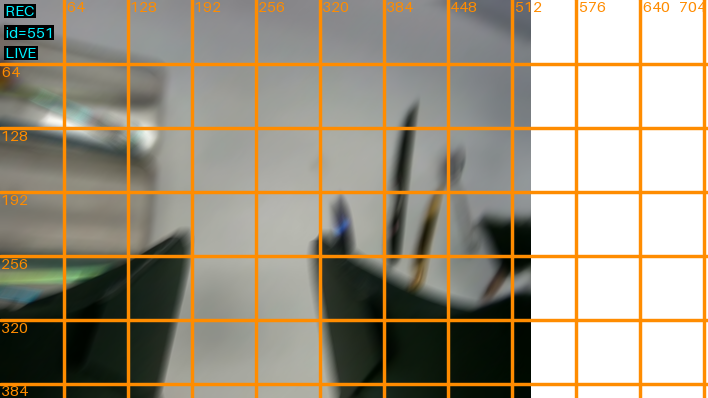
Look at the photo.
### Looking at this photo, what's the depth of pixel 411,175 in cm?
I'd say 42.1 cm.

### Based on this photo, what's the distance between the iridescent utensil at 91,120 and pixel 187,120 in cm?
About 8.7 cm, straight-line.

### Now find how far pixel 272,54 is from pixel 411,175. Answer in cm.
23.5 cm

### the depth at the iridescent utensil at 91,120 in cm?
I'd estimate 29.0 cm.

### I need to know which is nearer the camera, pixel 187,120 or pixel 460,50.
Looks like pixel 187,120.

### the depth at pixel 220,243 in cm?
About 33.6 cm.

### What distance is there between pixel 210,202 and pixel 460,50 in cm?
Roughly 40.9 cm in a straight line.

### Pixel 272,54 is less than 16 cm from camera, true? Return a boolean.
False

